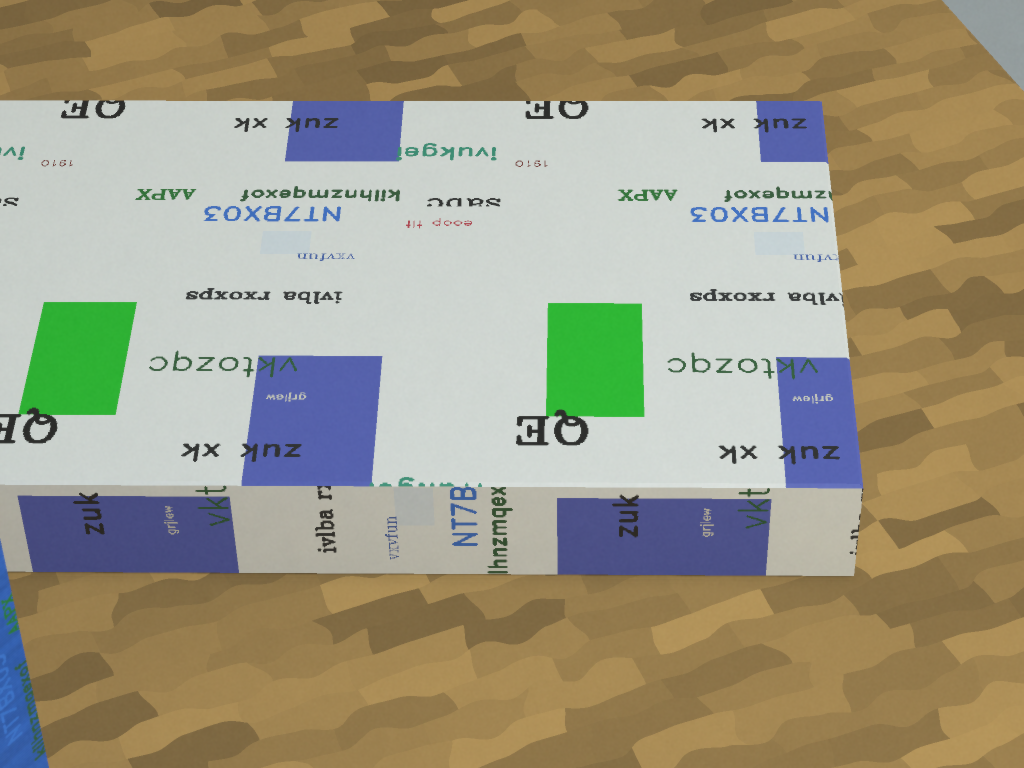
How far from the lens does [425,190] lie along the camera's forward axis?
2.396 ft

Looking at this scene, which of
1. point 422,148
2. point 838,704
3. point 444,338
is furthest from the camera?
point 422,148

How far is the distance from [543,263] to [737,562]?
10.1cm

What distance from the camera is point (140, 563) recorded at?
26.30 inches

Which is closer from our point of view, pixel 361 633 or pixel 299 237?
pixel 361 633

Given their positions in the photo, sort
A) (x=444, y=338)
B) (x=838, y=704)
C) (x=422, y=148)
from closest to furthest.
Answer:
(x=838, y=704), (x=444, y=338), (x=422, y=148)

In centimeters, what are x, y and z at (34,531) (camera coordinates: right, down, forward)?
(-12.0, 3.7, 66.1)

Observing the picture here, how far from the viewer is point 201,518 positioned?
2.153 ft

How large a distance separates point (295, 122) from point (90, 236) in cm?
7.3

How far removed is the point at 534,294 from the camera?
2.288 ft

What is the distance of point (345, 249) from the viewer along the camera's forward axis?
0.712 m

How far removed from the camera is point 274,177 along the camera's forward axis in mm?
735

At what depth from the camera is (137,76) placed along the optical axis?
2.712 feet

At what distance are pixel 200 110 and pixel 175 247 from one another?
0.201ft

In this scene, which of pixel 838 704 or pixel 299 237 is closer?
pixel 838 704

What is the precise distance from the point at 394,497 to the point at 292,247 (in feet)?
0.314

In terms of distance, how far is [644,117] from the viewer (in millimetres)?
753

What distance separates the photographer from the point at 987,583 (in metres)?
0.664

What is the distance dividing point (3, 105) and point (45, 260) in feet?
0.238

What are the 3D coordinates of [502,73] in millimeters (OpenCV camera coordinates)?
(-3, -97, 825)

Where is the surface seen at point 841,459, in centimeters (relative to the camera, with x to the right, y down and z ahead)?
(8.1, 1.9, 65.0)

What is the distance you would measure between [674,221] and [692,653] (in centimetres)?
13.1

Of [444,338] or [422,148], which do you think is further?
[422,148]
